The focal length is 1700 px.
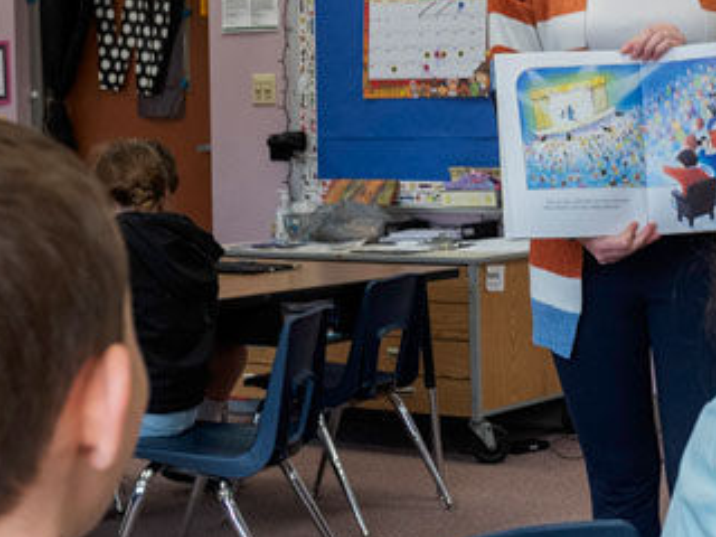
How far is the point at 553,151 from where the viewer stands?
2.42 m

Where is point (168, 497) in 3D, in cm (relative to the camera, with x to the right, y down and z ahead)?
(-60, 73, 549)

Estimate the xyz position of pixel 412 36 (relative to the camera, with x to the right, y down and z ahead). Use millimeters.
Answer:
(214, -892, 6558)

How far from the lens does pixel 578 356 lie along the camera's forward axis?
240 cm

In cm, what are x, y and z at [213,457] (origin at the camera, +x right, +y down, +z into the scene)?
(-32, 43, 389)

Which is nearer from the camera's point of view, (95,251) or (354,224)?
(95,251)

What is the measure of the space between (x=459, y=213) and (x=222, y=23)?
4.61ft

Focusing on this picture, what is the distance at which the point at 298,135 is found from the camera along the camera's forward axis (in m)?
6.82

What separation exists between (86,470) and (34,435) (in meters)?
0.05

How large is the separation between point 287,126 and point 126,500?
85.2 inches

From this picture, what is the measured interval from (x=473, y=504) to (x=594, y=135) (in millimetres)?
2870

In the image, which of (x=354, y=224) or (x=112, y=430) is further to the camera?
(x=354, y=224)

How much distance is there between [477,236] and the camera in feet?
20.6

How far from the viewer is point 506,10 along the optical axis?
2.52 meters

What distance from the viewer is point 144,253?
3.97m

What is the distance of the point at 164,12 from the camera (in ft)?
25.3

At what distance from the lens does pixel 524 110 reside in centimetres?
246

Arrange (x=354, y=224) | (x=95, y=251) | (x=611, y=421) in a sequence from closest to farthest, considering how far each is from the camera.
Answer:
(x=95, y=251) < (x=611, y=421) < (x=354, y=224)

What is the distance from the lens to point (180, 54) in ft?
25.2

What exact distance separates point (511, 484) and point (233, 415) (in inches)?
41.7

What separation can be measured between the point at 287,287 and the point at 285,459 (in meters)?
0.86

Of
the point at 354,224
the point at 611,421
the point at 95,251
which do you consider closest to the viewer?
the point at 95,251
